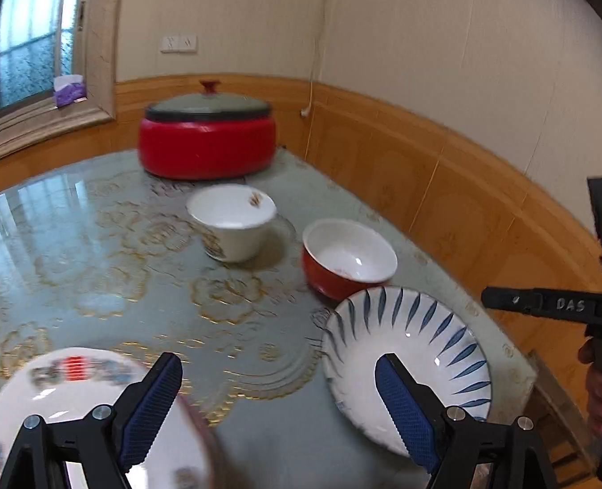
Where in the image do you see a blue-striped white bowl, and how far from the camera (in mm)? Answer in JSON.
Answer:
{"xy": [413, 347], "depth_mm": 269}

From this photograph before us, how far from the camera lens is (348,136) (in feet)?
4.749

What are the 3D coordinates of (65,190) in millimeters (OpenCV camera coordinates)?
(-507, -140, 425)

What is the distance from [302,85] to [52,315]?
165.7 centimetres

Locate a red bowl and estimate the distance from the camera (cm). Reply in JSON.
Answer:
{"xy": [347, 258], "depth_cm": 37.2}

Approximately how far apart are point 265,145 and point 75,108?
3.519ft

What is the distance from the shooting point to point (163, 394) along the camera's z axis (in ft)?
0.259

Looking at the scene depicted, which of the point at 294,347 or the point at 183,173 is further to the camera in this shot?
the point at 183,173

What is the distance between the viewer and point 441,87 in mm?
928

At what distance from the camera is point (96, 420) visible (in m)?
0.051

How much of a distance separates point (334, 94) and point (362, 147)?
1.248 feet

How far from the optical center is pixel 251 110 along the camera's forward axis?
0.493 meters

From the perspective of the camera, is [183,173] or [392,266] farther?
[183,173]

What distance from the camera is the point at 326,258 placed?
0.367 meters

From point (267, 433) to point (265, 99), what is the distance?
5.150ft

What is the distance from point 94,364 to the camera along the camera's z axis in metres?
0.148

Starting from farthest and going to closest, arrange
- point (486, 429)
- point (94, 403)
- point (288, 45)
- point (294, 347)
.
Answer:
point (288, 45)
point (294, 347)
point (94, 403)
point (486, 429)

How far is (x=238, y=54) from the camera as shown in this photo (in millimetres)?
1142

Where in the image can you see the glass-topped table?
(57,245)

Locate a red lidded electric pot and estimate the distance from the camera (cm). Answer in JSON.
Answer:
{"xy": [206, 140], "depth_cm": 46.0}

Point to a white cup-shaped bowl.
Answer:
[233, 222]

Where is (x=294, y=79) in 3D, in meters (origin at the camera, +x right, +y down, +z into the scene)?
(-0.015, -0.984, 1.411)
